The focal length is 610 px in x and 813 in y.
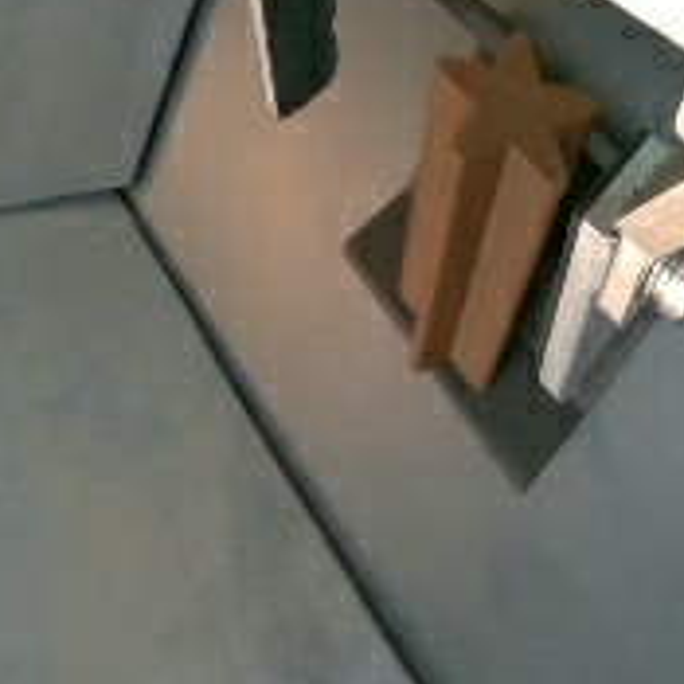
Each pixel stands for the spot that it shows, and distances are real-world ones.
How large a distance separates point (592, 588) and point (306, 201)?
8.38 inches

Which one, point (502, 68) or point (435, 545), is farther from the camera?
point (435, 545)

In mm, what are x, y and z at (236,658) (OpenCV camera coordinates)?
(-57, 129, 340)

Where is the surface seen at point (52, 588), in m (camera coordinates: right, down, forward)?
(-0.163, 0.104, 0.360)

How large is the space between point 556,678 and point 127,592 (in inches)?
9.24

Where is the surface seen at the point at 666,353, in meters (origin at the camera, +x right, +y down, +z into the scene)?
(0.137, 0.004, 0.246)

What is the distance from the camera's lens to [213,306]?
40.5cm

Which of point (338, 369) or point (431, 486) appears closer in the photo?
point (431, 486)

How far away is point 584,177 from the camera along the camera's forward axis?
24.8 cm

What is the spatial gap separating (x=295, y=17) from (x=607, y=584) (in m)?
0.230

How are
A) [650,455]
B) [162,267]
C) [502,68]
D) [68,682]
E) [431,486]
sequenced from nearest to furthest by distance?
[502,68] < [650,455] < [431,486] < [68,682] < [162,267]

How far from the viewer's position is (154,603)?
35.2 cm

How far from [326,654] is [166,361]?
6.66 inches

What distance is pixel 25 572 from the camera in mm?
364

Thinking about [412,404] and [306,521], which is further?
[306,521]

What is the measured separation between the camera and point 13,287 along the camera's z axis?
42.5 centimetres

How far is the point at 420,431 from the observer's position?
322 mm

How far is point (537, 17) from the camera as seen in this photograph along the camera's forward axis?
0.263 m

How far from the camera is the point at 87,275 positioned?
423 millimetres

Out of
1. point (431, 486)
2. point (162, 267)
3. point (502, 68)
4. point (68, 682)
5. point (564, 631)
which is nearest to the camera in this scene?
point (502, 68)

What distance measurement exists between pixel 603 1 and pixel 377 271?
0.132 meters

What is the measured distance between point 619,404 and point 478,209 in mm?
112

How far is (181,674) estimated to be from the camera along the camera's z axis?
340mm
